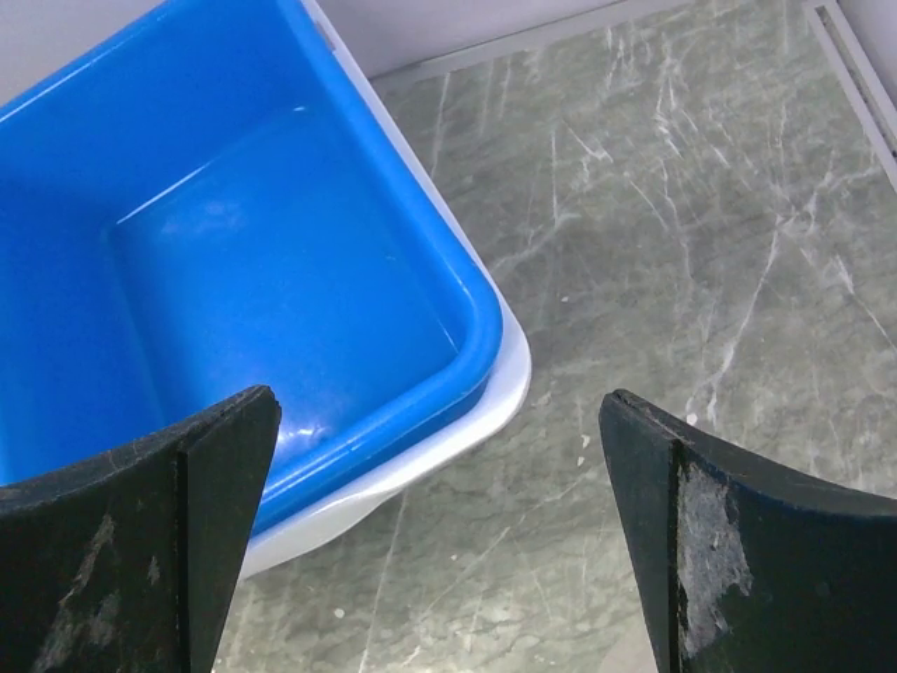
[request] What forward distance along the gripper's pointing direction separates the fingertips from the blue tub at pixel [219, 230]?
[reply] 30.4 cm
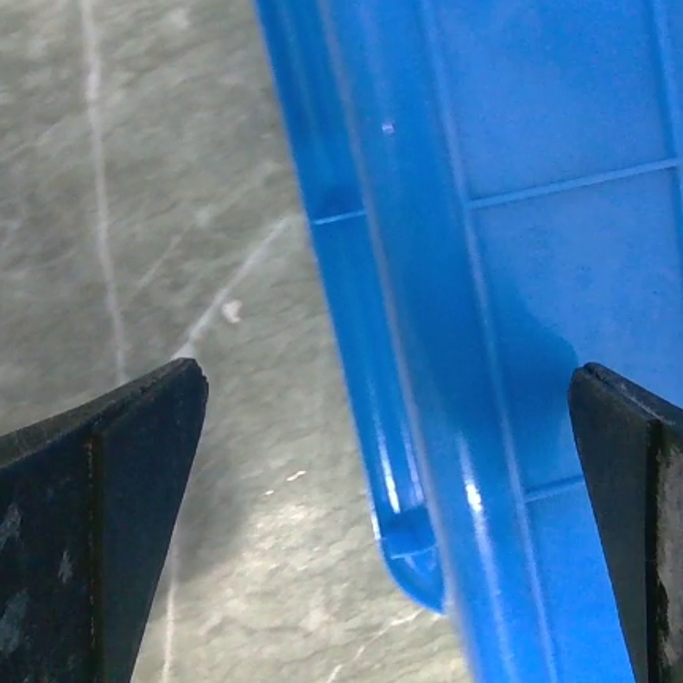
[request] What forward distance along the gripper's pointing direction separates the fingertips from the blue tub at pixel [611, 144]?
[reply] 3.5 cm
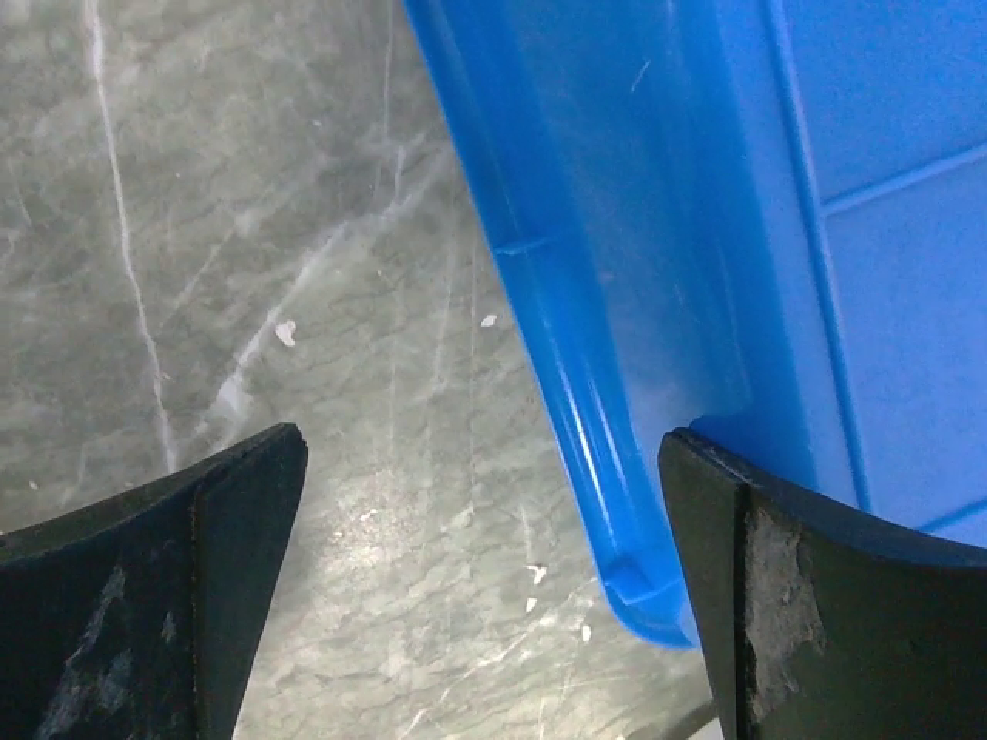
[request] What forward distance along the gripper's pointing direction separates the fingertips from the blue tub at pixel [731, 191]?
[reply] 0.6 cm
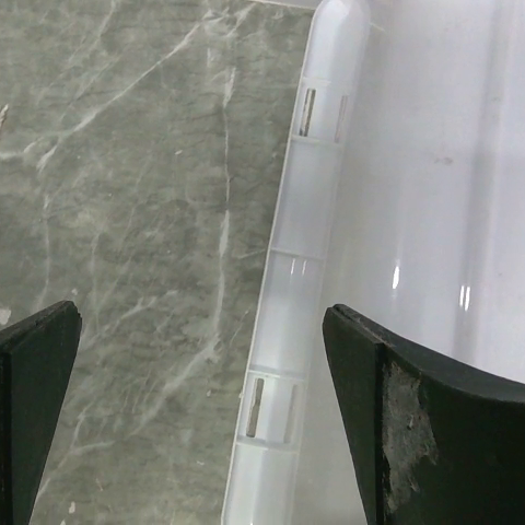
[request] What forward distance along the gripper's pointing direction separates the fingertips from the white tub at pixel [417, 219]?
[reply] 12.6 cm
